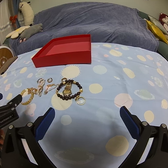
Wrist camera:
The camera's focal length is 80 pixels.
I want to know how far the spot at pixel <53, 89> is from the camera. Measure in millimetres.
About 211 mm
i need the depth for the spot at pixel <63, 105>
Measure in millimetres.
About 178 mm
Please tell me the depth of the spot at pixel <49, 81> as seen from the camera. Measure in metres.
About 0.231 m
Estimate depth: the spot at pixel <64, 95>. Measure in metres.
About 0.191 m
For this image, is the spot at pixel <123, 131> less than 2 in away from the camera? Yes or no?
No
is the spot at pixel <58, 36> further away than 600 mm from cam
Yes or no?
Yes
